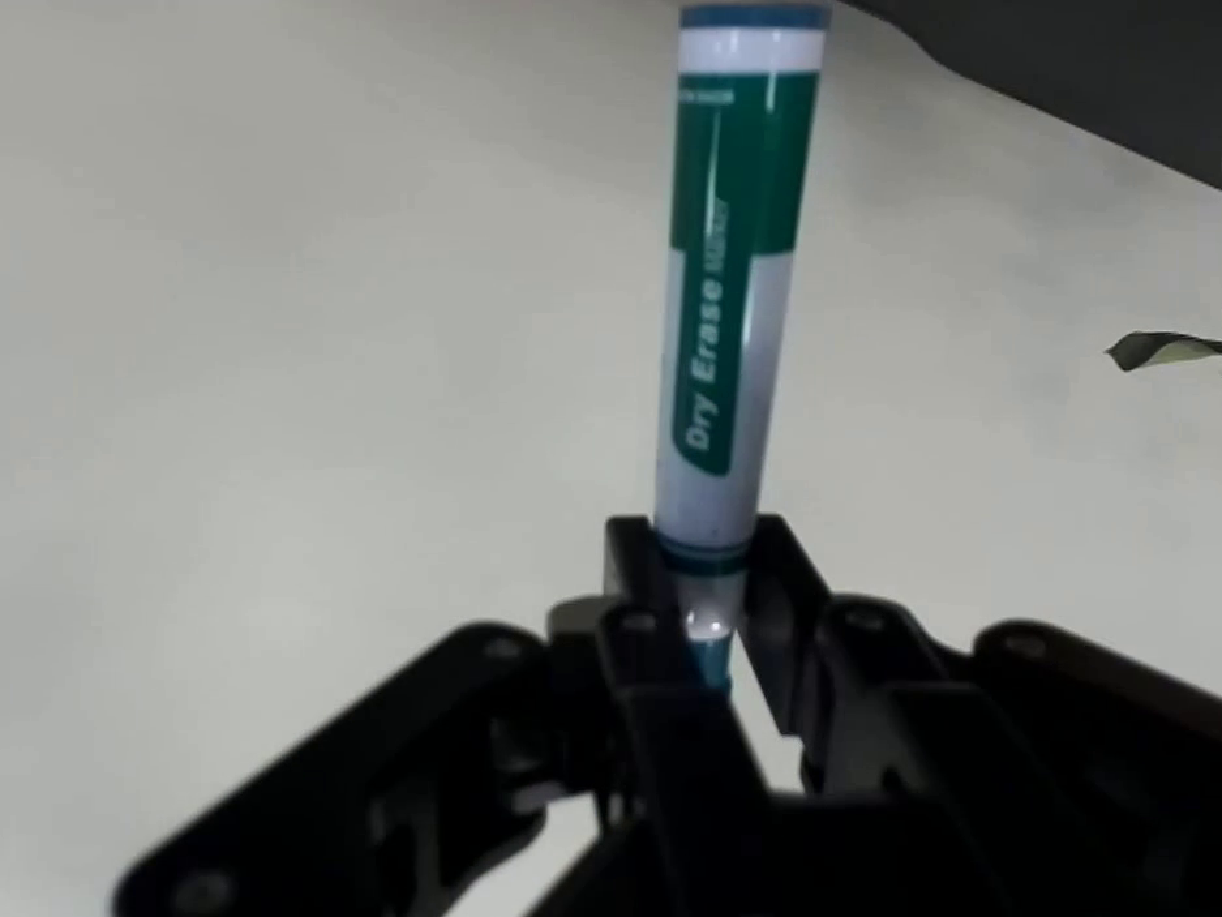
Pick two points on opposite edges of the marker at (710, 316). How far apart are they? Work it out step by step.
Real size: about 1.7 cm
Opposite edges: (665, 310), (782, 327)
Apparent size = sqrt((782 - 665)^2 + (327 - 310)^2) = 118 px
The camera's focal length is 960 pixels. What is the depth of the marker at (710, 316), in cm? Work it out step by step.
Depth = focal length * real size / apparent size = 960 * 1.7 / 118 = 13.8 cm
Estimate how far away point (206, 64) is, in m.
0.44
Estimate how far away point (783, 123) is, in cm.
11.9
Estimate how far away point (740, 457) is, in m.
0.14
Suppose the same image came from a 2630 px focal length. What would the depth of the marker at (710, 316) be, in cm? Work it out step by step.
Depth = focal length * real size / apparent size = 2630 * 1.7 / 118 = 37.9 cm
